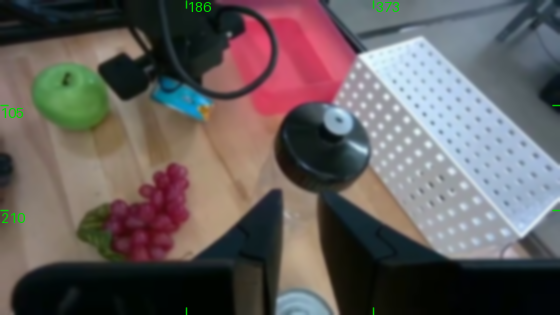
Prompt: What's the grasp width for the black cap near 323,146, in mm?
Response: About 64 mm

